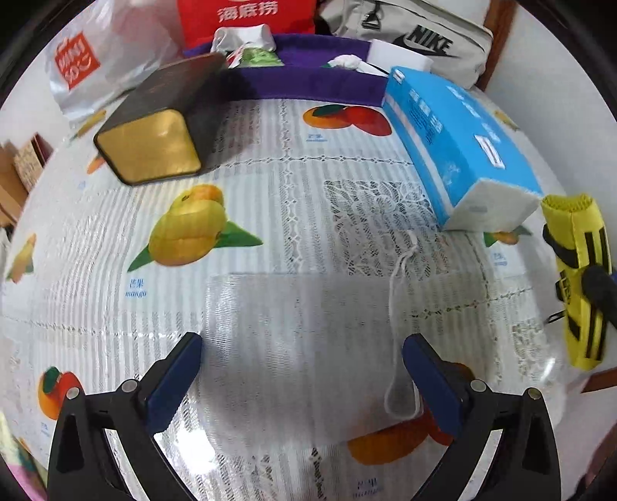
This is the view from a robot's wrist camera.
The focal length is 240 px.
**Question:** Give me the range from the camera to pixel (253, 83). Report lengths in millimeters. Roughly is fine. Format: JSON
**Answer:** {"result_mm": 181}

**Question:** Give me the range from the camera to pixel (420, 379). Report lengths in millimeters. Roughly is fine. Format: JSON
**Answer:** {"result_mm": 86}

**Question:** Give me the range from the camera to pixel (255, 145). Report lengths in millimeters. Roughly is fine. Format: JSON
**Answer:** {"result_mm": 167}

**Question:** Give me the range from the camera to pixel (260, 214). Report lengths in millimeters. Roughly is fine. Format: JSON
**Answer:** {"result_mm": 140}

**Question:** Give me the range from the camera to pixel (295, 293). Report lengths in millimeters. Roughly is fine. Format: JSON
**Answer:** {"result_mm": 121}

